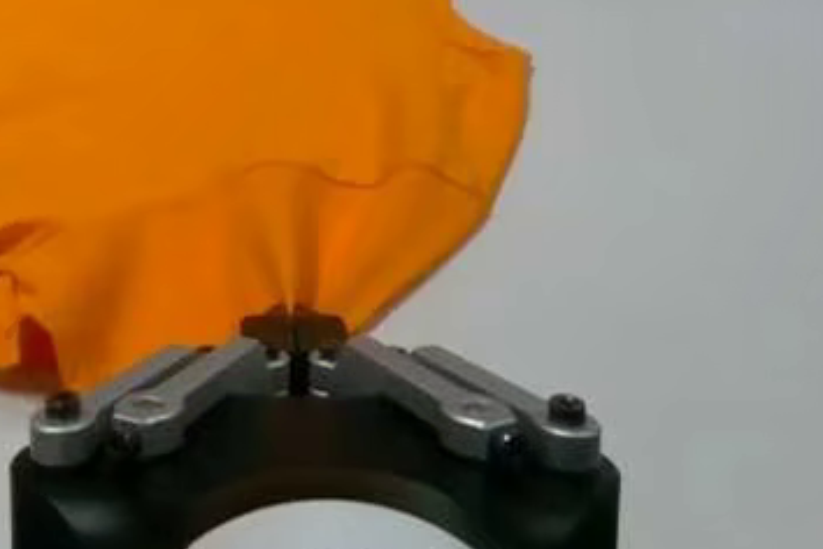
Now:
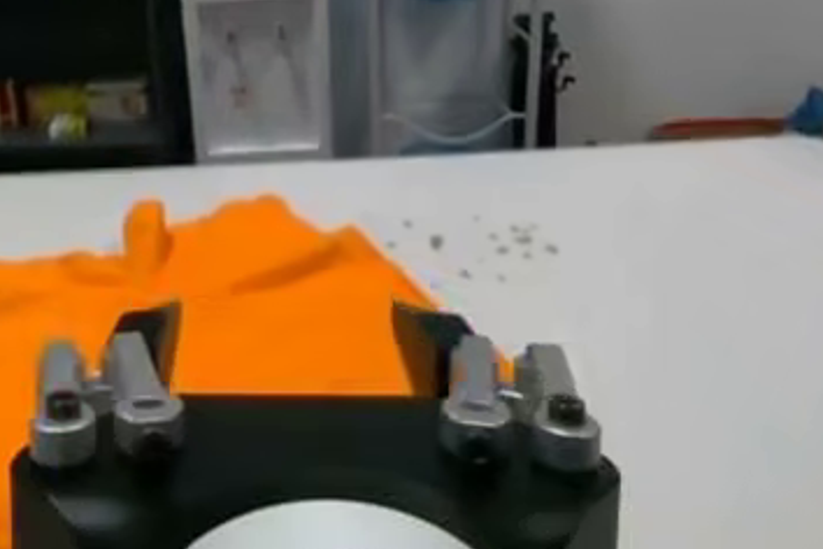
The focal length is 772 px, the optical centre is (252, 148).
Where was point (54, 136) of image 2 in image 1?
out of view
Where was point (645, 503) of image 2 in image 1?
[609, 81]
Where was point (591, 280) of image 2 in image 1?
out of view
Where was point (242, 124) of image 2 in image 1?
out of view
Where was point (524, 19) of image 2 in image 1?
out of view
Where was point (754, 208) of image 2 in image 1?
out of view
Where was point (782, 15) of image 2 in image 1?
out of view
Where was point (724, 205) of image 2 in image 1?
out of view
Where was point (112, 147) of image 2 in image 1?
out of view
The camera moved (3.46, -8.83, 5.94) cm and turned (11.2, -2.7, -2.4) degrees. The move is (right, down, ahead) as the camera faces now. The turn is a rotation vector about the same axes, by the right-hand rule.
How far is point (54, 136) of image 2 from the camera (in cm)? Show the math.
In image 1: out of view, so can't triangulate
Depth ≈ 176.3 cm
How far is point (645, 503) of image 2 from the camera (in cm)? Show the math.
In image 1: (609, 81)
Lens distortion: small
Without the rotation = (609, 81) rotated by (-11.2, 2.7, 2.4) degrees = (655, 249)
Parallax in y = 249 - 503 = -254 px
Pixels from centre = 249 - 148 = 101 px
Depth = (focal length · move down - pixels from centre · move ahead) / parallax = (772 · (-8.83) - 101 · 5.94) / (-254) = (-6816.76 - 599.94) / (-254) = -7416.7 / (-254) = 29.2 cm
